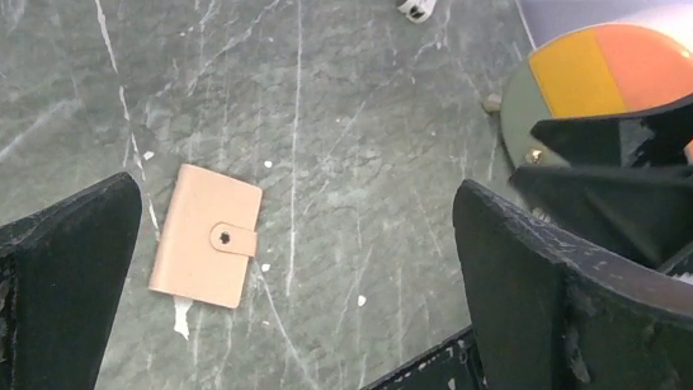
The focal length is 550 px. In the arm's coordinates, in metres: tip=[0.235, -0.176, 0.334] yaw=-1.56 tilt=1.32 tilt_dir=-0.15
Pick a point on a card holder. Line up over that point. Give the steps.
Card holder: pixel (208, 245)
Going straight down, the gripper lands at: (80, 281)
Error right in the image: about 0.091 m
Error up in the image: about 0.033 m
Image right, in the arm's axes = (cos(yaw), sin(yaw)) = (cos(-1.56), sin(-1.56)) = (0.011, -1.000)
Image up, in the arm's axes = (-sin(yaw), cos(yaw)) = (1.000, 0.011)
Move = error right * image right + error up * image up = 0.091 * (0.011, -1.000) + 0.033 * (1.000, 0.011) = (0.034, -0.091) m
Target = tip + move = (0.235, -0.176) + (0.034, -0.091) = (0.269, -0.267) m
Length of the move = sqrt(0.034^2 + (-0.091)^2) = 0.097 m
Lined up already (within 0.02 m)? 0.097 >= 0.02, so no
